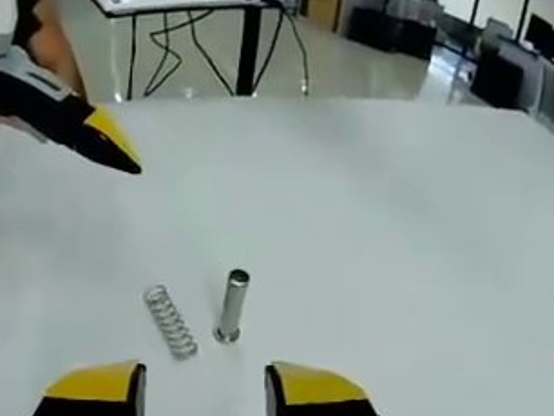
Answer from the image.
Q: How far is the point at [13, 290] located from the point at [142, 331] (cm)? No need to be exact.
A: 10cm
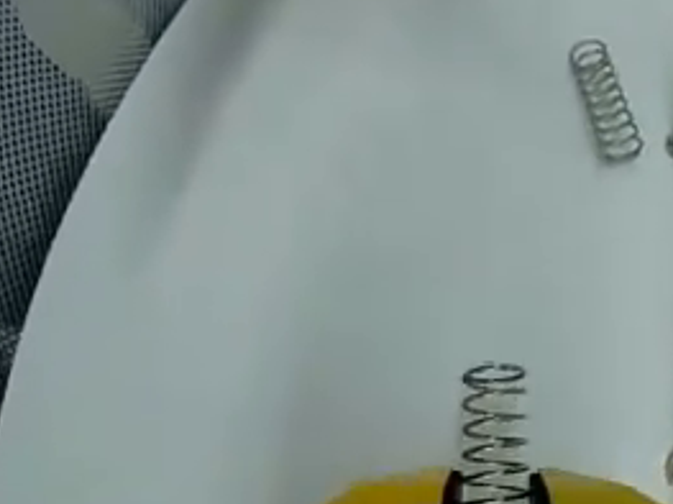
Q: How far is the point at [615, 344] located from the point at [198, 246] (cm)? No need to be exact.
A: 13cm
